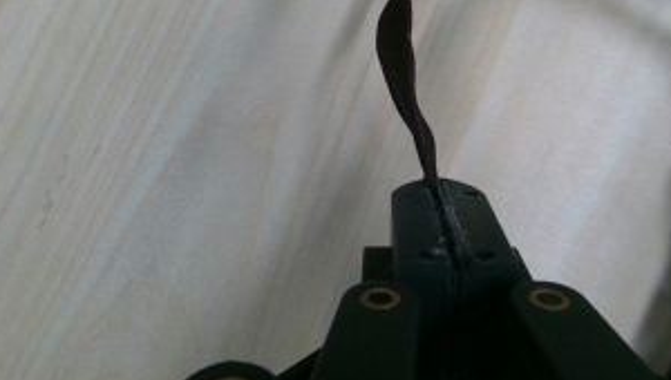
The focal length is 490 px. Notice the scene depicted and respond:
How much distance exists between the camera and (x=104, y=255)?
0.14m

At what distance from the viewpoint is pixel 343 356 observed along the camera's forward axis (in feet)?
0.20

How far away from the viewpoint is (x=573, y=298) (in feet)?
0.23

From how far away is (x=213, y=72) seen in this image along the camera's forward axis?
13.9 centimetres

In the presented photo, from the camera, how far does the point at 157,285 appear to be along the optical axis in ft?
0.46

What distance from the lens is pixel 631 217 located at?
0.427ft

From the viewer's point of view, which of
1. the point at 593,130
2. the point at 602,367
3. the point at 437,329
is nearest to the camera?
the point at 602,367

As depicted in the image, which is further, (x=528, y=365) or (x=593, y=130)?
(x=593, y=130)

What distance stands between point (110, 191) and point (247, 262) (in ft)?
0.14

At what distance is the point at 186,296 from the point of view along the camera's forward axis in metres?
0.14

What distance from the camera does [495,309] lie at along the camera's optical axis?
0.08 metres

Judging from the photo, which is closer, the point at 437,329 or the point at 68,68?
the point at 437,329

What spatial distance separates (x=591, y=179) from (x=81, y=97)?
0.14 m

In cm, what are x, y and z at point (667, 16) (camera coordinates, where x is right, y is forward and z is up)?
(9.6, 13.0, 5.0)

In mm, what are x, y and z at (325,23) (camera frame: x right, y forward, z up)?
(-2, 137, 47)

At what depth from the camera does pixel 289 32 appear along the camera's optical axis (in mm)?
137

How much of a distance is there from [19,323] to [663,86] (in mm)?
192

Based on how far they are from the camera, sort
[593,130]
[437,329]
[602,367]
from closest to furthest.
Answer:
1. [602,367]
2. [437,329]
3. [593,130]

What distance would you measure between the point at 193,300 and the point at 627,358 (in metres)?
0.11

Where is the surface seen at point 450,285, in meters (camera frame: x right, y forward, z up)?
(0.019, 0.080, -0.016)

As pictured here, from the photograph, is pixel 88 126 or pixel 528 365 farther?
pixel 88 126

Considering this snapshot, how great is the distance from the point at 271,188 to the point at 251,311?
0.03 meters

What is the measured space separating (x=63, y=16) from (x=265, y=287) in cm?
9.3
